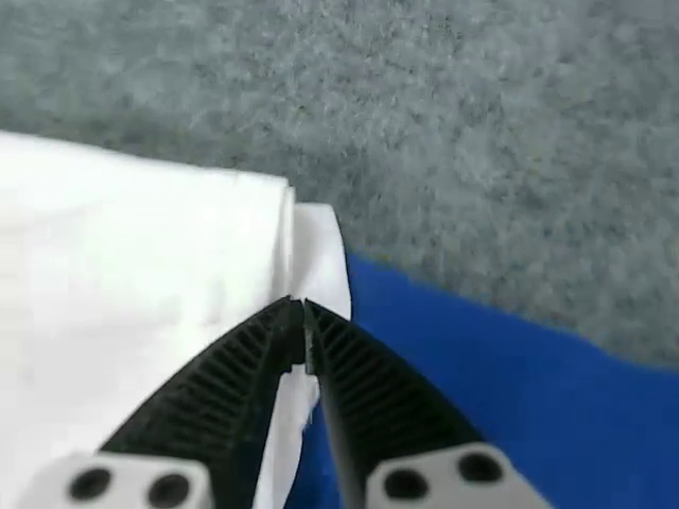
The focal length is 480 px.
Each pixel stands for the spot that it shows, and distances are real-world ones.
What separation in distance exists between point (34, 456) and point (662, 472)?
0.662 ft

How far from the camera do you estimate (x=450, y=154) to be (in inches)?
6.03

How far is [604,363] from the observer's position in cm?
15.8

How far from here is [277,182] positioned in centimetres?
14.2

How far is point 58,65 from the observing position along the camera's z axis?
0.444 ft

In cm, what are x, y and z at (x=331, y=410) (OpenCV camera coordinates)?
(-0.1, 3.3, 9.8)

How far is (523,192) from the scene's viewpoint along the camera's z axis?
15.8 cm

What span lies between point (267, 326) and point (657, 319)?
14.5cm

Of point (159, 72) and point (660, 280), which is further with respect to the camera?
point (660, 280)

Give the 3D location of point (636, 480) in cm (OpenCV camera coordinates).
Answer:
(10.1, 7.8, 16.1)

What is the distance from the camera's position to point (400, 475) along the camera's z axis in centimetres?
7.5

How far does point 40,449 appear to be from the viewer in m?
0.14

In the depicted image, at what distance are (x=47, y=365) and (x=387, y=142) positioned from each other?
0.12 m

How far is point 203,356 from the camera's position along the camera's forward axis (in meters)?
0.11

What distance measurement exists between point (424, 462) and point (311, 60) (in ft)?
0.37

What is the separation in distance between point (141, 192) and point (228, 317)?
43 mm

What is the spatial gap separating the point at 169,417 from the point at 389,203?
93 mm

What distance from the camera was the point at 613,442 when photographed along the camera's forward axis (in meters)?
0.16

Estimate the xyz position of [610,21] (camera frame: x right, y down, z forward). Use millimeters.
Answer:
(87, -72, 152)

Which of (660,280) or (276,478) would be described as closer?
(276,478)
